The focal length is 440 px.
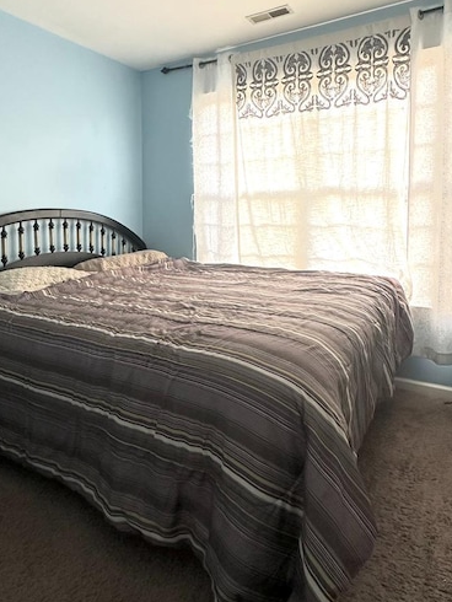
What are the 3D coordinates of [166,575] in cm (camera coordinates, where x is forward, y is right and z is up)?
(147, -20, -83)

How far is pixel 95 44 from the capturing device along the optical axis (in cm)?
307

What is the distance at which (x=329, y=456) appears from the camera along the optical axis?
3.91 ft

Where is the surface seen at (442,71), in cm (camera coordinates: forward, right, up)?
(269, 130, 141)

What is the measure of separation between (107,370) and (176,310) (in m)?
0.52

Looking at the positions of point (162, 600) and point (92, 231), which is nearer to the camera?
point (162, 600)

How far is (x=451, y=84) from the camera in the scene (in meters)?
2.69

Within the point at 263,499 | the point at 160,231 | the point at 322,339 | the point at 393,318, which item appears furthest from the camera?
the point at 160,231

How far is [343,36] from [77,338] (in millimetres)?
2674

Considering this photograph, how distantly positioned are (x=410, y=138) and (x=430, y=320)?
3.77 feet

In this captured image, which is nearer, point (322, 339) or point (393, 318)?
point (322, 339)

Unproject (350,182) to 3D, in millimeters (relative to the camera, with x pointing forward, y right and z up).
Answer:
(3072, 840, 839)

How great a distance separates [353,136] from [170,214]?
1.66 metres

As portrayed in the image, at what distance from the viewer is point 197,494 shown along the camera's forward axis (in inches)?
54.3

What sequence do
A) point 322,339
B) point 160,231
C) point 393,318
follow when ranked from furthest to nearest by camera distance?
1. point 160,231
2. point 393,318
3. point 322,339

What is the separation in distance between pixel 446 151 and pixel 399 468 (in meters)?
1.84

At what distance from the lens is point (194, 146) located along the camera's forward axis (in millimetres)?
3514

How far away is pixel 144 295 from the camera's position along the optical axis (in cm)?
229

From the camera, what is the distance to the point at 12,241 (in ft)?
8.82

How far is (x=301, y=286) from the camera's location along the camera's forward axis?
99.3 inches

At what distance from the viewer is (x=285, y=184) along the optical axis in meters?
3.29

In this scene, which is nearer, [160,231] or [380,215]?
[380,215]

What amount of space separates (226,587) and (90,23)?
3.14 meters
